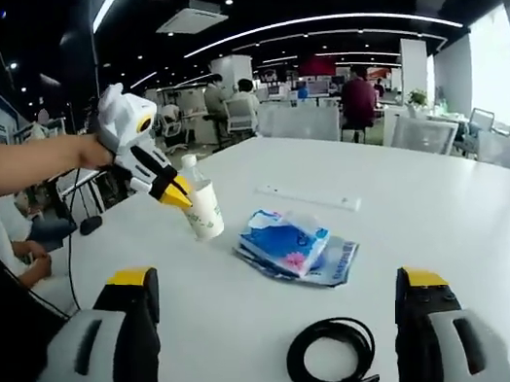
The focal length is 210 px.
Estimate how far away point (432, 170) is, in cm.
61.6
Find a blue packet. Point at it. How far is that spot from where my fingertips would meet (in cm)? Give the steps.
Where the fingertips would meet: pixel (287, 263), depth ~ 12.8 cm
Blue packet: pixel (288, 241), depth ~ 33.3 cm
Ahead = object depth - fingertip depth = 33.3 - 12.8 = 20.5 cm
Right of the fingertips ~ 1.9 cm
Down from the fingertips ~ 4.9 cm
Straight-line distance = sqrt(ahead**2 + right**2 + down**2) = sqrt(20.5**2 + 1.9**2 + 4.9**2) = 21.2 cm
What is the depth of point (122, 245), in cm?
40.4
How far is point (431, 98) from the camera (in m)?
3.64
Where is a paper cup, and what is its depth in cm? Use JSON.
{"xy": [203, 215], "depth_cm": 30.5}
